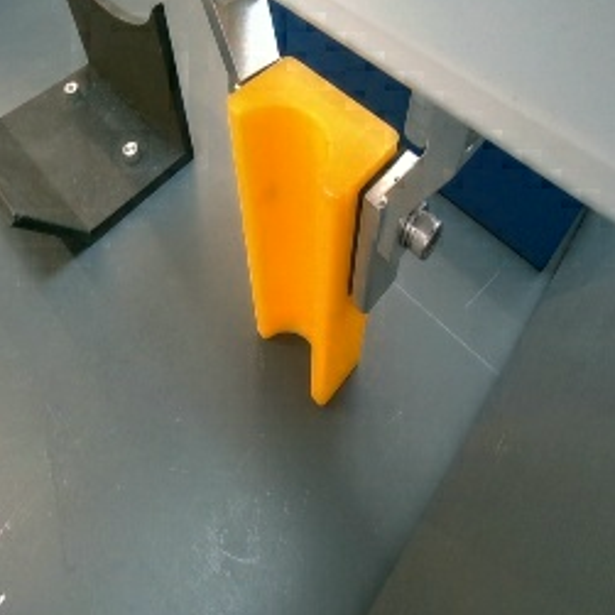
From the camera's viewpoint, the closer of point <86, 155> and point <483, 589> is point <483, 589>.
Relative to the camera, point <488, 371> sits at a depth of 19.2 cm.
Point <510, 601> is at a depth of 11.5 cm.
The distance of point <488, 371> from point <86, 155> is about 26.0 cm.
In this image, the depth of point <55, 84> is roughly 28.9 cm.
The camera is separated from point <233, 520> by 16.0 cm.
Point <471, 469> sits 15.6 cm from the camera.
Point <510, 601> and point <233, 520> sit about 10.2 cm from each other.
